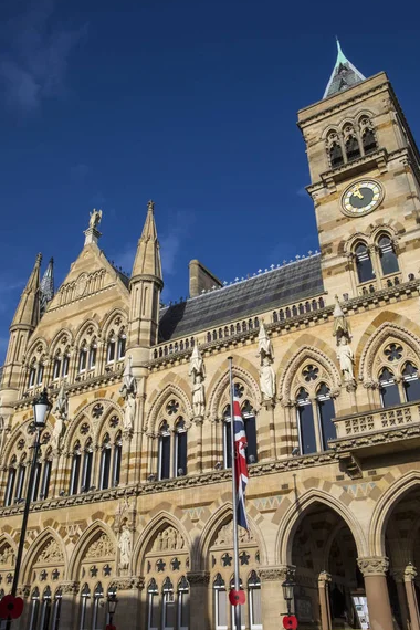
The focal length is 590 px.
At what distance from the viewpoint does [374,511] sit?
2117 centimetres

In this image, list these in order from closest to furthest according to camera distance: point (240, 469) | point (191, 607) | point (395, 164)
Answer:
point (240, 469), point (191, 607), point (395, 164)

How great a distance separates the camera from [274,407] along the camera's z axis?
998 inches

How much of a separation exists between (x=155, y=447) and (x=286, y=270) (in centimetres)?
1257

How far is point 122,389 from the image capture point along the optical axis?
2983cm

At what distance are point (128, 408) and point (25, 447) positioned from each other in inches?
349

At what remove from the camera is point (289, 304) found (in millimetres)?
27326

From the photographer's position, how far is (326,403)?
2482 centimetres

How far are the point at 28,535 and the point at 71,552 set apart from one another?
11.2 feet

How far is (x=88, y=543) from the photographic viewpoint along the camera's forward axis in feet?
92.4

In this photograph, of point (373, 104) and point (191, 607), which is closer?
point (191, 607)

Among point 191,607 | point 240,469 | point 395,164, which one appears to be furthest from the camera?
point 395,164

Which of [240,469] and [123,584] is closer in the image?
[240,469]

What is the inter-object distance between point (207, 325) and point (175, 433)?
6.96 metres

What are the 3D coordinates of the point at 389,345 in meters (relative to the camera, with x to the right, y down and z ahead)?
(7.32, 1.24, 24.00)

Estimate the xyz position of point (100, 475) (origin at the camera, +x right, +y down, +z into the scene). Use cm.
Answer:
(-556, 813, 2990)

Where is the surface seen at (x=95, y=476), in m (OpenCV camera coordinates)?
(-5.77, 8.17, 29.87)

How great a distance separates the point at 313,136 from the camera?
32.3 metres

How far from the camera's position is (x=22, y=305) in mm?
39324

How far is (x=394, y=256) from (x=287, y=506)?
1175 centimetres

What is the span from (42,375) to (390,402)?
71.9 ft

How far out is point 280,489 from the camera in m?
23.5

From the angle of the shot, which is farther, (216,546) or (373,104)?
(373,104)
